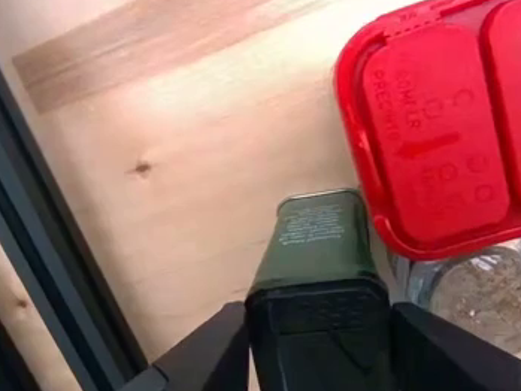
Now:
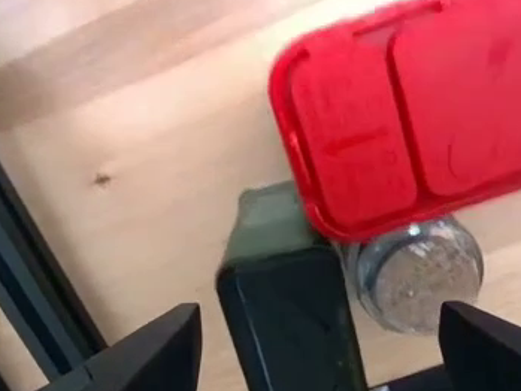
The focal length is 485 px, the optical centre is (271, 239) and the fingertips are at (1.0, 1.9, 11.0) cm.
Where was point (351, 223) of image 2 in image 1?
[426, 238]
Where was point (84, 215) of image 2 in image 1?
[121, 206]
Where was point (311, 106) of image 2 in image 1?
[385, 100]
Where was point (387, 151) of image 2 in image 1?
[476, 155]
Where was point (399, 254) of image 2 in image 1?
[459, 267]
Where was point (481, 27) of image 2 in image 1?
out of view
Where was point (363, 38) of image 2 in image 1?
[452, 18]
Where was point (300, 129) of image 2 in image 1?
[371, 126]
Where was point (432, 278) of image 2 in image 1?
[497, 296]
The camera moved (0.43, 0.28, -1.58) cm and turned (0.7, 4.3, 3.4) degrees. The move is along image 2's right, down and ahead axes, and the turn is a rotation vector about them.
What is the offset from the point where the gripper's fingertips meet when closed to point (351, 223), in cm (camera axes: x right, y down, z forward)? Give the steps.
Match in image 1: (426, 238)
Lens distortion: small
Without the rotation = (426, 238) rotated by (-0.7, -4.3, -3.4) degrees = (387, 236)
Shift in x = 387 - 351 = 36 px
Pixels from centre = 387 - 271 = 116 px
Depth = (focal length × move right - pixels from centre × move ahead) / shift = (485 × 0.43 - 116 × (-1.58)) / 36 = (208.55 - (-183.28)) / 36 = 391.83 / 36 = 10.9 cm
Right of the camera = (x - centre x) × depth / focal length = (351 - 271) × 10.9 / 485 = 1.8 cm
Down from the camera = (y - centre y) × depth / focal length = (223 - 239) × 10.9 / 485 = -0.4 cm
From the fingertips = (right, down, depth) - fingertips = (1.8, -0.4, 10.9) - (1.0, 1.9, 11.0) = (0.8, -2.3, -0.1) cm
Between the fingers? no
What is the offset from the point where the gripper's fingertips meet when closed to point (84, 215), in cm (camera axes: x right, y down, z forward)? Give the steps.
Match in image 1: (121, 206)
Lens distortion: small
Without the rotation = (121, 206) rotated by (-0.7, -4.3, -3.4) degrees = (79, 221)
Shift in y = 221 - 215 = 6 px, too small to triangulate
Depth ≈ 20.1 cm
Right of the camera = (x - centre x) × depth / focal length = (84 - 271) × 20.1 / 485 = -7.7 cm
Down from the camera = (y - centre y) × depth / focal length = (215 - 239) × 20.1 / 485 = -1.0 cm
From the fingertips = (right, down, depth) - fingertips = (-7.7, -1.0, 20.1) - (1.0, 1.9, 11.0) = (-8.7, -2.9, 9.1) cm
Between the fingers? no
